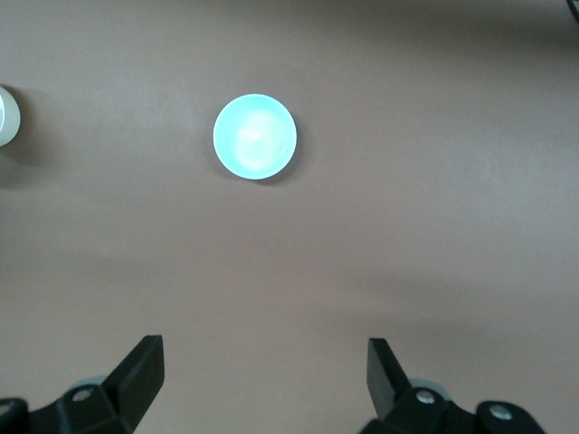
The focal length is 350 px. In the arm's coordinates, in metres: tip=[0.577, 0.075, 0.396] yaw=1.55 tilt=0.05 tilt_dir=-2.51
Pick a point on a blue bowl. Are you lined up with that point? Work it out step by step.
Blue bowl: pixel (254, 131)
Going straight down, the gripper lands at: (289, 236)
Gap right in the picture ≈ -0.050 m
Gap up in the picture ≈ 0.162 m
Picture right, in the arm's axes = (cos(yaw), sin(yaw)) = (cos(1.55), sin(1.55)) = (0.021, 1.000)
Picture up, in the arm's axes = (-sin(yaw), cos(yaw)) = (-1.000, 0.021)
Move = gap right * picture right + gap up * picture up = -0.050 * (0.021, 1.000) + 0.162 * (-1.000, 0.021) = (-0.163, -0.047) m
Goal = tip + move = (0.577, 0.075) + (-0.163, -0.047) = (0.414, 0.028) m
Length of the move = sqrt((-0.163)^2 + (-0.047)^2) = 0.170 m
Lined up (within 0.02 m)? 0.170 >= 0.02, so no
